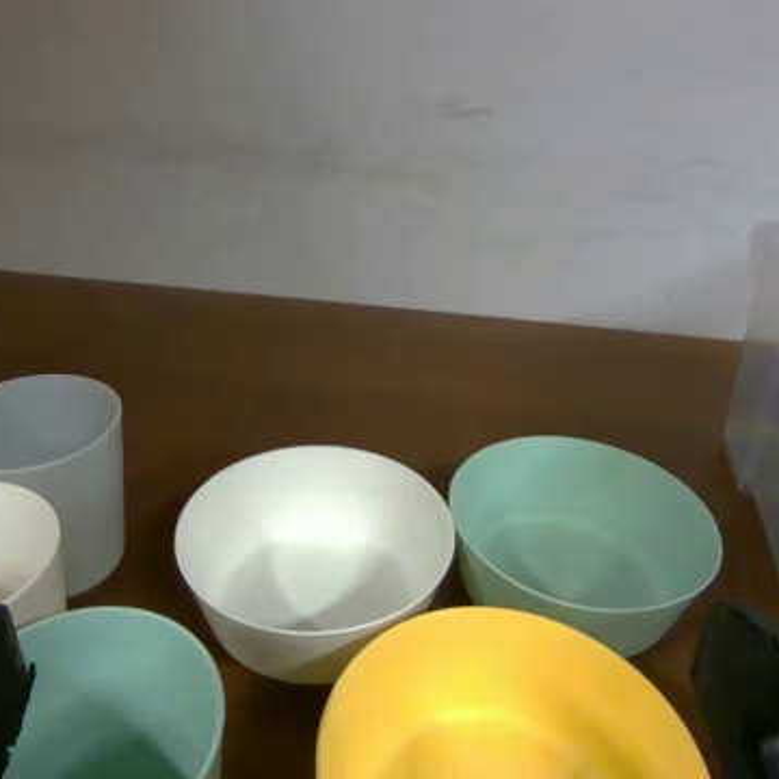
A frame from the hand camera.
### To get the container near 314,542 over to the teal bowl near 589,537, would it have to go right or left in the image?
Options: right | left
right

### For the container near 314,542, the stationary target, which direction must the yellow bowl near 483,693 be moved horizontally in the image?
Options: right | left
left

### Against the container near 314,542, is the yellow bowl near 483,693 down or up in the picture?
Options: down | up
down

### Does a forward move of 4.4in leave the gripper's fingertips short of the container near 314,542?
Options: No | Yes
Yes

